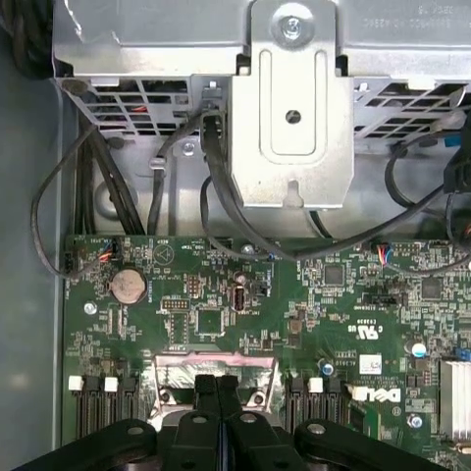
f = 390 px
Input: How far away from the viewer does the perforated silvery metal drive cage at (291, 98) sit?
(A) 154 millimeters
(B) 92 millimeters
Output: A
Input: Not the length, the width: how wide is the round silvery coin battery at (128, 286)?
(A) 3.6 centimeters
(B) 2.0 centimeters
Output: B
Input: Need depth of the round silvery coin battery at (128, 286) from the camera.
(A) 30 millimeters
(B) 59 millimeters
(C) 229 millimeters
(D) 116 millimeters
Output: C
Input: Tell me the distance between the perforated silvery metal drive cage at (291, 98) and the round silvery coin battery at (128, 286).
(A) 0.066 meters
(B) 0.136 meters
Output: B
